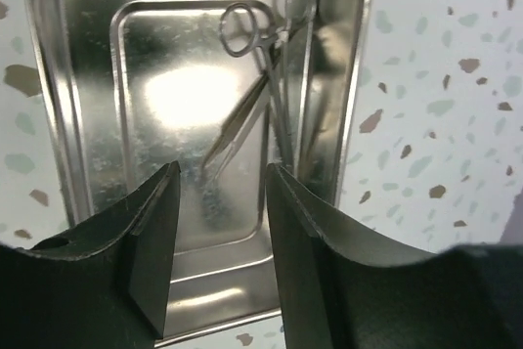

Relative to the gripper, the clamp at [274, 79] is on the right.
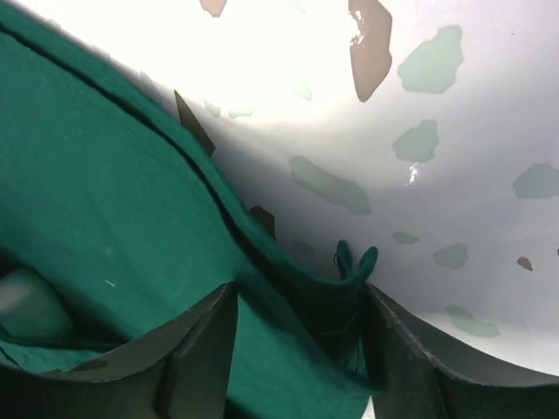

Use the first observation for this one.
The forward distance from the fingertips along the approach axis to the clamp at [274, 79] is 98 mm.
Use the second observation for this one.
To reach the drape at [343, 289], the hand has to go right.
